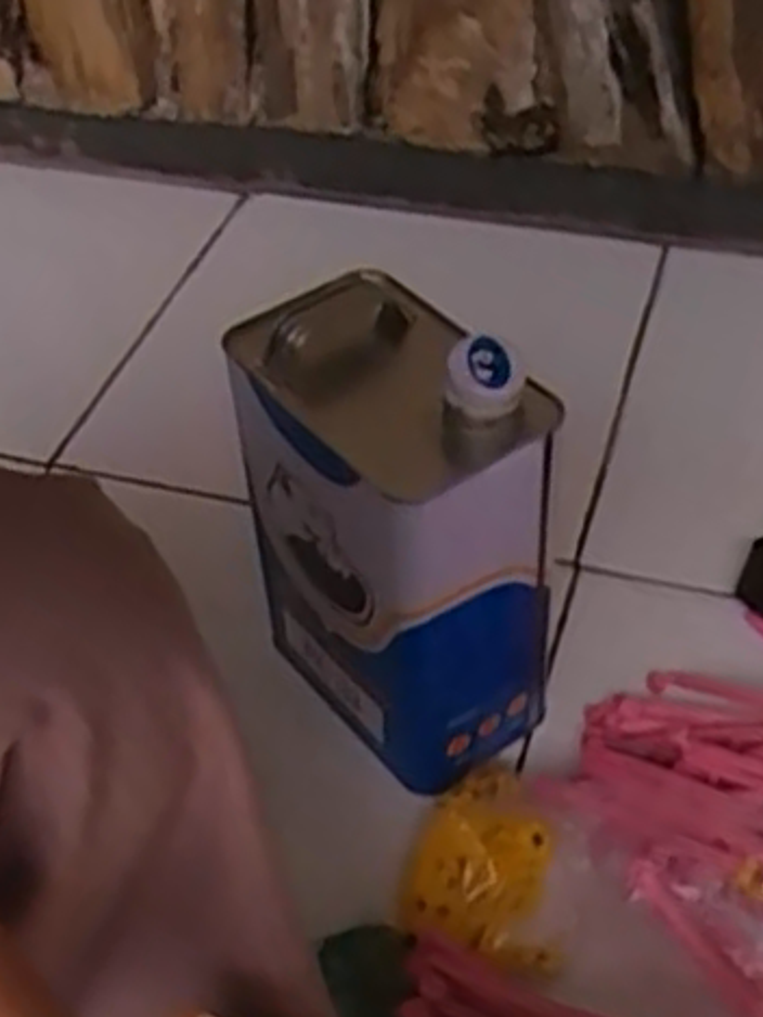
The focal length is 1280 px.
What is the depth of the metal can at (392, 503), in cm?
70.4
